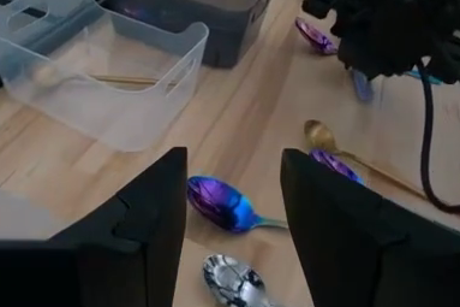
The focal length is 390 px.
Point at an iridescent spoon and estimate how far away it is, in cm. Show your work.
Location: (222, 205)
Opposite edges: (222, 227), (243, 196)
Apparent span = √((243 - 222)² + (227 - 196)²) = 37 px
Actual span ≈ 3.0 cm
Depth = focal length · actual span / apparent span = 390 · 3.0 / 37 = 31.6 cm
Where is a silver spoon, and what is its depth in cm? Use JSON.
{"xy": [233, 279], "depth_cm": 26.8}
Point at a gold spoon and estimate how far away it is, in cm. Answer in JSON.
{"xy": [318, 135], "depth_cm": 38.5}
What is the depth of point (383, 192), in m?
0.36
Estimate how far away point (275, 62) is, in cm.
50.8
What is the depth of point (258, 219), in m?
0.32
